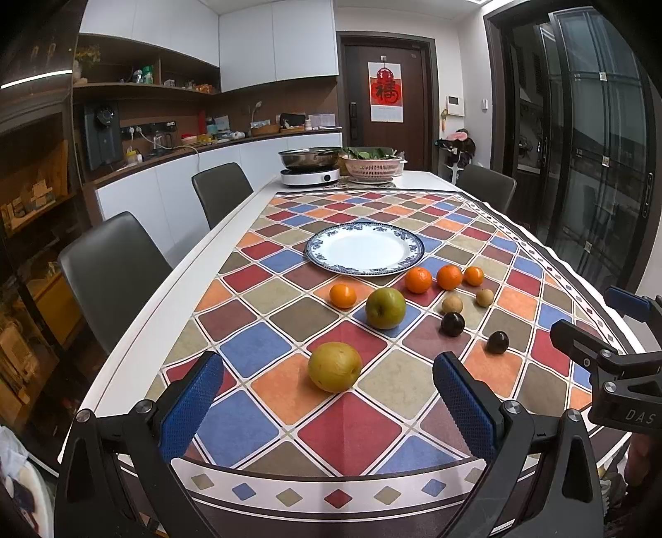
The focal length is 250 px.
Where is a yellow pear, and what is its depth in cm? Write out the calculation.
Location: (335, 366)
Edges: (310, 356), (358, 377)
Span in pixels = sqrt((358 - 310)^2 + (377 - 356)^2) = 52 px
True span ≈ 4.6 cm
Depth = focal length * true span / span in pixels = 250 * 4.6 / 52 = 22.1 cm
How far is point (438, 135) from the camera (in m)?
2.036
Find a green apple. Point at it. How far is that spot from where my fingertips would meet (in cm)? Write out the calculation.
Where the fingertips would meet: at (327, 347), depth ≈ 13.1 cm
Green apple: at (385, 308), depth ≈ 27.3 cm
Ahead = object depth - fingertip depth = 27.3 - 13.1 = 14.2 cm
Right of the fingertips ≈ 6.3 cm
Down from the fingertips ≈ -0.4 cm
Straight-line distance = sqrt(ahead^2 + right^2 + down^2) = sqrt(14.2^2 + 6.3^2 + (-0.4)^2) = 15.5 cm
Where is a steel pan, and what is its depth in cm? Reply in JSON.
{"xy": [309, 165], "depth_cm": 92.0}
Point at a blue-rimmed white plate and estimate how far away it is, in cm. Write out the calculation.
Location: (403, 242)
Edges: (306, 243), (423, 255)
Span in pixels = sqrt((423 - 306)^2 + (255 - 243)^2) = 118 px
True span ≈ 21.7 cm
Depth = focal length * true span / span in pixels = 250 * 21.7 / 118 = 46.0 cm
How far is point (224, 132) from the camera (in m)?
1.975
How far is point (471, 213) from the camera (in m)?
0.654
